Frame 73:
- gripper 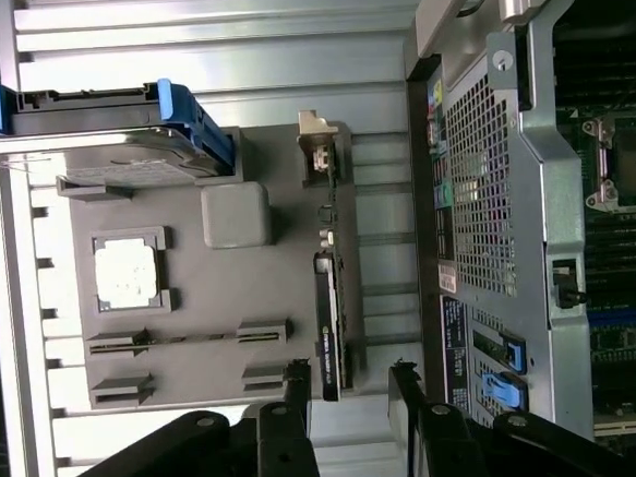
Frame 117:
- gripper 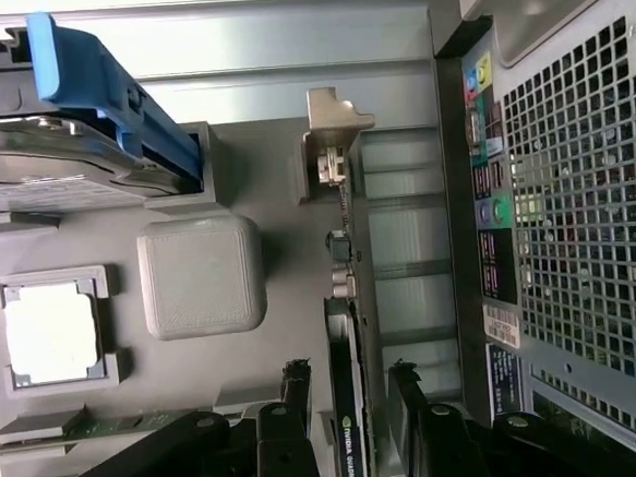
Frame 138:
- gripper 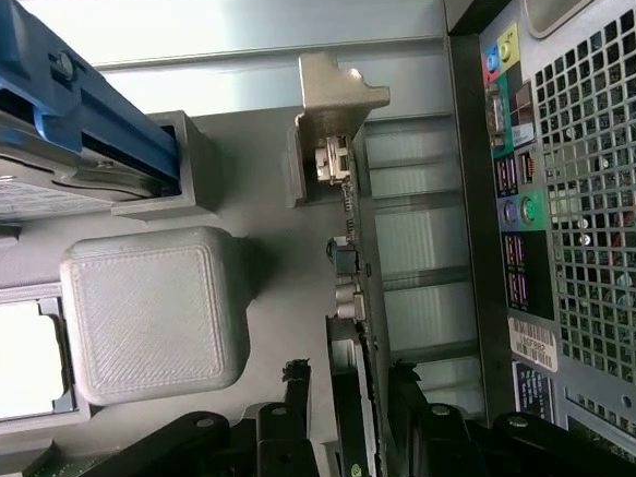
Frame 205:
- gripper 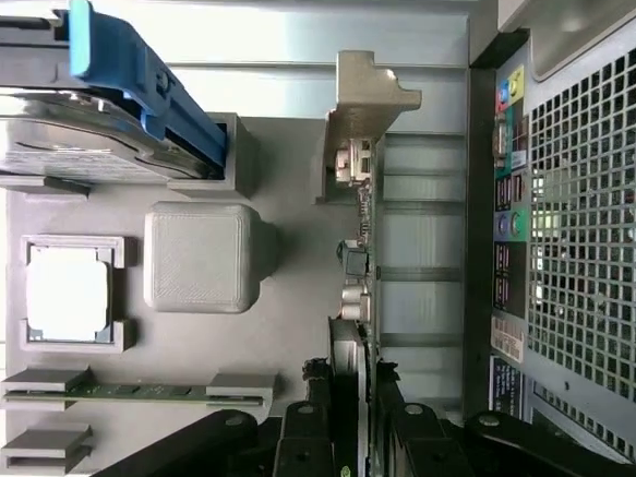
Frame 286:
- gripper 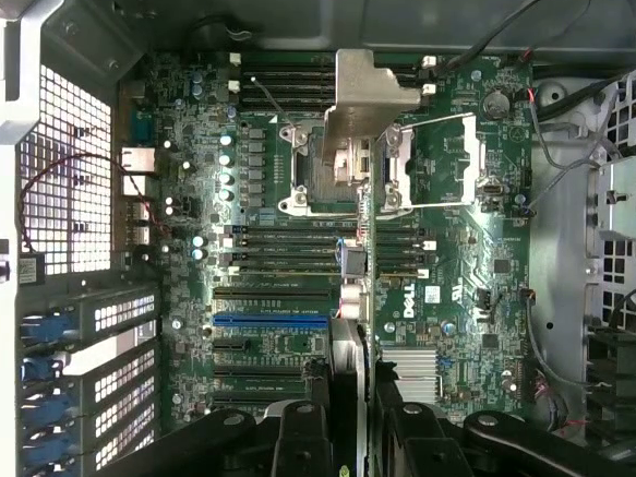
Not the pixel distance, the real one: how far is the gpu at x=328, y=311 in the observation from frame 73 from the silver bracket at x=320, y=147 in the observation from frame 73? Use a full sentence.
The segment joining the gpu at x=328, y=311 in the observation from frame 73 and the silver bracket at x=320, y=147 in the observation from frame 73 has a length of 0.10 metres.
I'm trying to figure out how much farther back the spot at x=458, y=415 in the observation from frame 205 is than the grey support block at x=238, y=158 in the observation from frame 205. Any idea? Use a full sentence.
The range offset of the spot at x=458, y=415 in the observation from frame 205 beyond the grey support block at x=238, y=158 in the observation from frame 205 is 0.04 metres.
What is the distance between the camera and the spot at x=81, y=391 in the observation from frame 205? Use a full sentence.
The z-distance from the camera to the spot at x=81, y=391 in the observation from frame 205 is 0.23 metres.
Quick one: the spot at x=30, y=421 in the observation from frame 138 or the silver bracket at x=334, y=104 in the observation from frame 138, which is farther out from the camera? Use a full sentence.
Of the silver bracket at x=334, y=104 in the observation from frame 138 and the spot at x=30, y=421 in the observation from frame 138, the one with the larger depth is the spot at x=30, y=421 in the observation from frame 138.
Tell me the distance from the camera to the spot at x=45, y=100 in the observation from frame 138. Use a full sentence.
The distance from the camera to the spot at x=45, y=100 in the observation from frame 138 comes out to 0.08 metres.
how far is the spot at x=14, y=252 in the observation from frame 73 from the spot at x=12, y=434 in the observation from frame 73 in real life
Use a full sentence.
The distance from the spot at x=12, y=434 in the observation from frame 73 to the spot at x=14, y=252 in the observation from frame 73 is 0.15 metres.
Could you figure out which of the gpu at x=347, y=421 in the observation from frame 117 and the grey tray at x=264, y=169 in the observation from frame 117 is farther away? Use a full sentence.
Out of the gpu at x=347, y=421 in the observation from frame 117 and the grey tray at x=264, y=169 in the observation from frame 117, the one further from the camera is the grey tray.
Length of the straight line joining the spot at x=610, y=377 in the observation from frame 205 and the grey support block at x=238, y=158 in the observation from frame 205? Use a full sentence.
The actual distance between the spot at x=610, y=377 in the observation from frame 205 and the grey support block at x=238, y=158 in the observation from frame 205 is close to 0.18 metres.
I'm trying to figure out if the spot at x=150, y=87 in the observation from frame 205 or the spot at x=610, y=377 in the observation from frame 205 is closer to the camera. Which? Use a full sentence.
Comparing the spot at x=150, y=87 in the observation from frame 205 with the spot at x=610, y=377 in the observation from frame 205, the nearer to the camera is the spot at x=150, y=87 in the observation from frame 205.
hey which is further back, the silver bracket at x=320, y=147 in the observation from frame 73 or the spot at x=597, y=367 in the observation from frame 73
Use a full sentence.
Measured from the camera, the farther of the silver bracket at x=320, y=147 in the observation from frame 73 and the spot at x=597, y=367 in the observation from frame 73 is the spot at x=597, y=367 in the observation from frame 73.
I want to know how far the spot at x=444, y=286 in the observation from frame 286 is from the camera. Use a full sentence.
The spot at x=444, y=286 in the observation from frame 286 is at a depth of 0.33 metres.
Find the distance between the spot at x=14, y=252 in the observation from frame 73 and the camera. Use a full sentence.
The spot at x=14, y=252 in the observation from frame 73 sits 0.34 metres from the camera.
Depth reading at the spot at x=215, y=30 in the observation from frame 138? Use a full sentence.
The distance between the lens and the spot at x=215, y=30 in the observation from frame 138 is 0.22 metres.
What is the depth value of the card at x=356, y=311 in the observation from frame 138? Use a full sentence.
The camera depth at the card at x=356, y=311 in the observation from frame 138 is 0.14 metres.
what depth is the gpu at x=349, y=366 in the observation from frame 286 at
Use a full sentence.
The depth of the gpu at x=349, y=366 in the observation from frame 286 is 0.14 metres.
